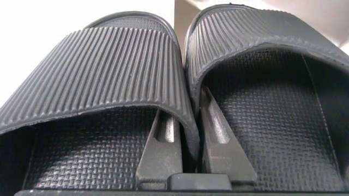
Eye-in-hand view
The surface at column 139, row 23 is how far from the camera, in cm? 17.2 centimeters
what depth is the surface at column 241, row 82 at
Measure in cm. 14.0 centimeters
